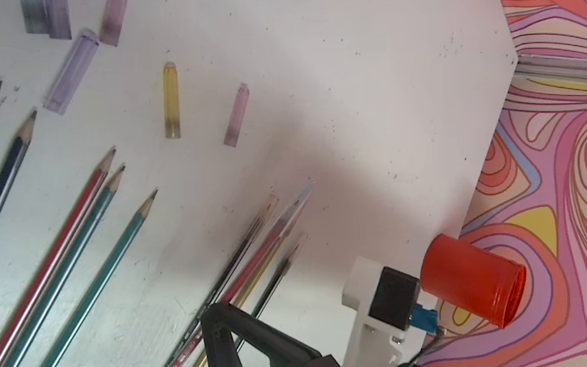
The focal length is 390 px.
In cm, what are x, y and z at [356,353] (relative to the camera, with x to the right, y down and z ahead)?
(3.9, 9.6, 23.7)

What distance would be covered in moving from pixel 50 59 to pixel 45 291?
13.5cm

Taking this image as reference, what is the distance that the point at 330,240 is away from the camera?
0.47 metres

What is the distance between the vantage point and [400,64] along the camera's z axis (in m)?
0.49

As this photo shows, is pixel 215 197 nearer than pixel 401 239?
Yes

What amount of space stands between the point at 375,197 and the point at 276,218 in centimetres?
17.2

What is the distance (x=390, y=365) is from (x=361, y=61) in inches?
12.08

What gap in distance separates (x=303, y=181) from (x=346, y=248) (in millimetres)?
123

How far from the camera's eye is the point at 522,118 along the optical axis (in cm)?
80.0

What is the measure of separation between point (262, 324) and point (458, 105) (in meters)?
0.51

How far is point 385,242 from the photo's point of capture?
1.852 feet

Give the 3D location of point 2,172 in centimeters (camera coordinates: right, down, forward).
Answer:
(-15.8, -0.6, 25.7)

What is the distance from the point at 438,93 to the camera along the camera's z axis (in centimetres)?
57.6

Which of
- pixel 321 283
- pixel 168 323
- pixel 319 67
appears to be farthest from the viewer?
pixel 321 283

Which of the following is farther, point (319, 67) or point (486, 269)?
point (486, 269)

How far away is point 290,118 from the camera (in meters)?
0.39

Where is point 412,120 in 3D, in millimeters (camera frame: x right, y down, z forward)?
(172, -86, 542)

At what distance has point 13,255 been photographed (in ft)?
0.89

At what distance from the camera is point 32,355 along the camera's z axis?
11.52 inches

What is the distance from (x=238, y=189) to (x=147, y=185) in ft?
0.26

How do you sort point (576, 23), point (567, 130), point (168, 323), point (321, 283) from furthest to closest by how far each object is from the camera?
point (567, 130) → point (576, 23) → point (321, 283) → point (168, 323)

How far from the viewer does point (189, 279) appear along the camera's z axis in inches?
14.03

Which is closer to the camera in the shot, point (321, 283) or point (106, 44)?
point (106, 44)
